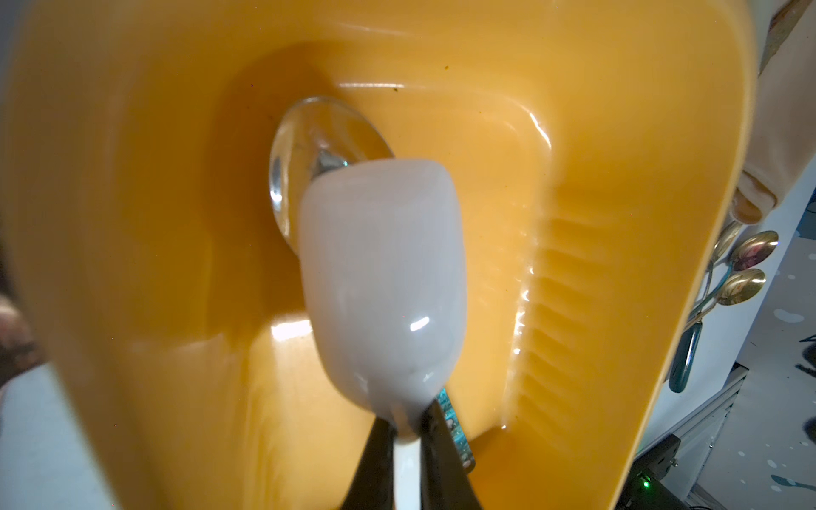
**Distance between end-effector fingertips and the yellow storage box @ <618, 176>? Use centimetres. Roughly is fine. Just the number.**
12

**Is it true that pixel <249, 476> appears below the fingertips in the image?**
yes

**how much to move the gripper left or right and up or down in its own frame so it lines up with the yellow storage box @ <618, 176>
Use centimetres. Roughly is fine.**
right 9, up 6

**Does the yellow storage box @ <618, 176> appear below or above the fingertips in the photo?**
above

